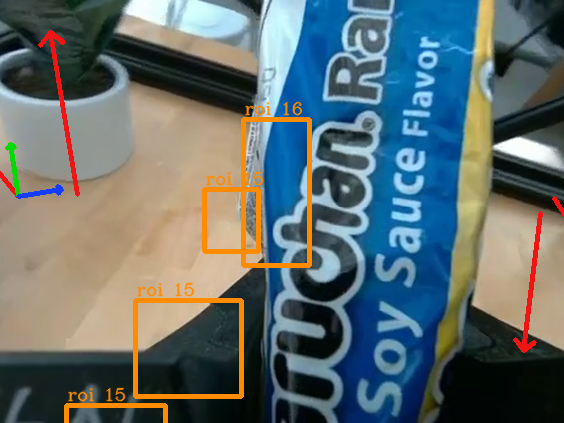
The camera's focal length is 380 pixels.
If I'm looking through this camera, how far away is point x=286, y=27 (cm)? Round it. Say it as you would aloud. Six centimetres
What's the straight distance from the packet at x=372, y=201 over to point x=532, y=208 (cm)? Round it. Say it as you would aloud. Forty-eight centimetres
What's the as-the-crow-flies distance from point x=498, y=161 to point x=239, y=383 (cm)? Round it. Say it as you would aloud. Fifty-one centimetres
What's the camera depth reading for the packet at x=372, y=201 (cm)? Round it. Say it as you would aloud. Six centimetres
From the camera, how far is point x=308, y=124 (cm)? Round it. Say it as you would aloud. Six centimetres
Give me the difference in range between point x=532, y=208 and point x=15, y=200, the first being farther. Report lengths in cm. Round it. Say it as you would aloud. Fourteen centimetres
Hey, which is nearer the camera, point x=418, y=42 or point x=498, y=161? Point x=418, y=42
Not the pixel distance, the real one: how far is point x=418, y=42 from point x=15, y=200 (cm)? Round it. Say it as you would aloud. Thirty-three centimetres
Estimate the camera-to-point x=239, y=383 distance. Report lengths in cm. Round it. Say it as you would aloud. Six centimetres
